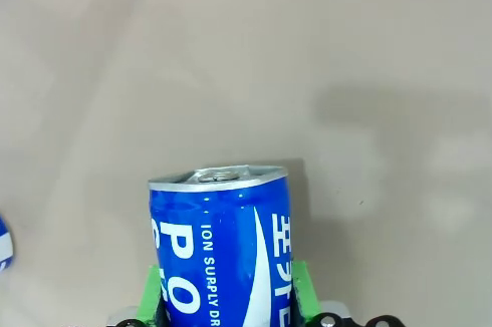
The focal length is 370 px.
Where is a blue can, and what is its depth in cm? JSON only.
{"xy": [222, 218], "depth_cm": 10.6}
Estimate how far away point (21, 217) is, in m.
0.235
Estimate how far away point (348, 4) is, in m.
0.144
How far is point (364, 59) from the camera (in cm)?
14.6
